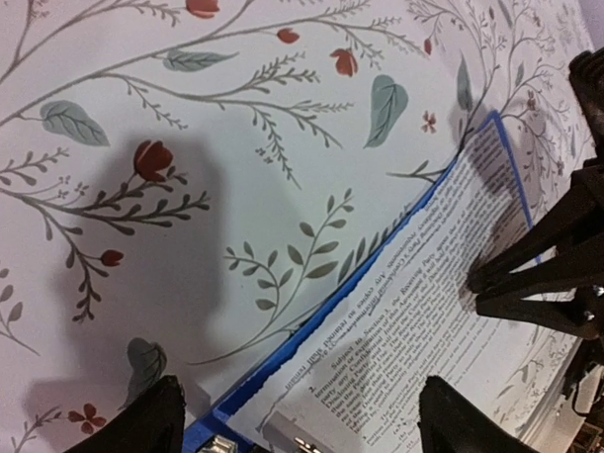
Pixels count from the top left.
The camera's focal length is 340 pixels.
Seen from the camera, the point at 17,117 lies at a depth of 0.07 metres.
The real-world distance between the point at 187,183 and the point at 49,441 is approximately 0.10 metres.
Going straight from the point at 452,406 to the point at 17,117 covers 0.14 metres.
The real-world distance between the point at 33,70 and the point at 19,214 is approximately 0.04 metres.
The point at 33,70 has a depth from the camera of 0.07 metres.
